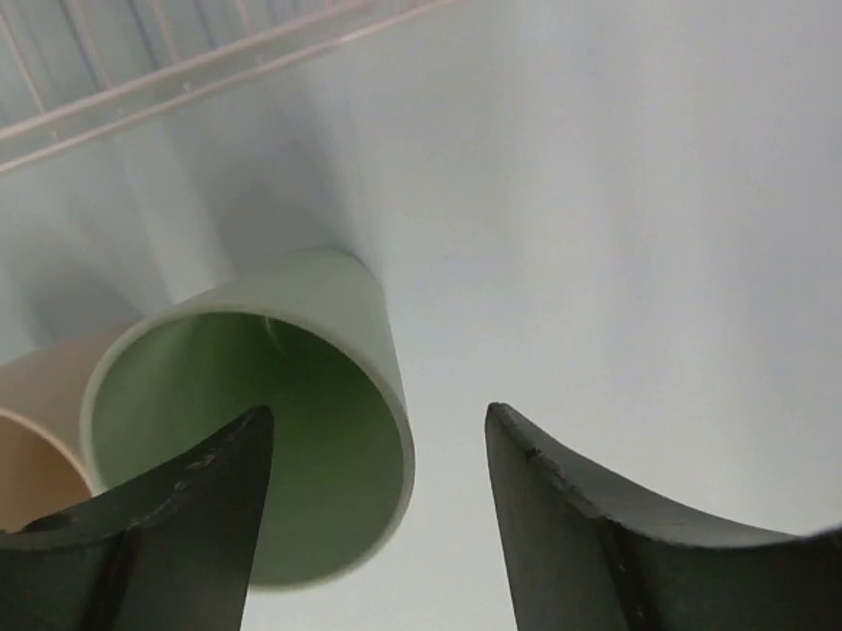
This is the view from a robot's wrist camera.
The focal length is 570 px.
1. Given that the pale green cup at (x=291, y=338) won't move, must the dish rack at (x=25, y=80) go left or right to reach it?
right
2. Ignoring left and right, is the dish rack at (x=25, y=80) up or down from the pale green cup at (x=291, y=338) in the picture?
up
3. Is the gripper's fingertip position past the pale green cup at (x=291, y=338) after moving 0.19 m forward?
yes
